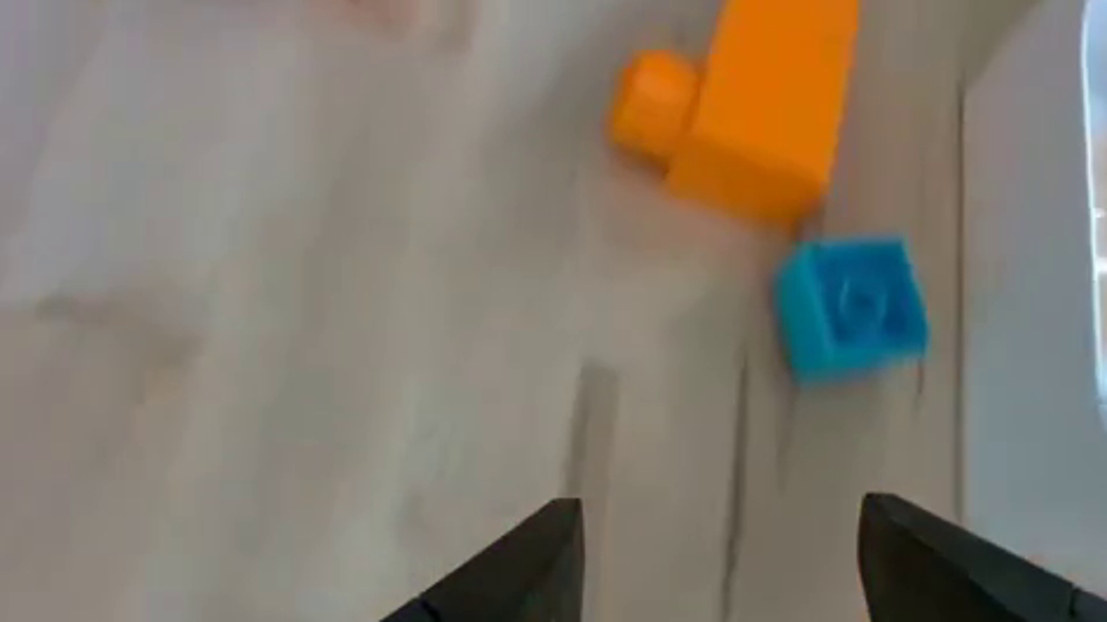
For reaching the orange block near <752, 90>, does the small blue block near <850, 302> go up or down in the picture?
Up.
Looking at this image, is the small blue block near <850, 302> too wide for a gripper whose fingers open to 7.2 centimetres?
No.
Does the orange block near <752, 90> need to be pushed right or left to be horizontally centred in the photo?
Left.
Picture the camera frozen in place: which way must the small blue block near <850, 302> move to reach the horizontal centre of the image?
Left.
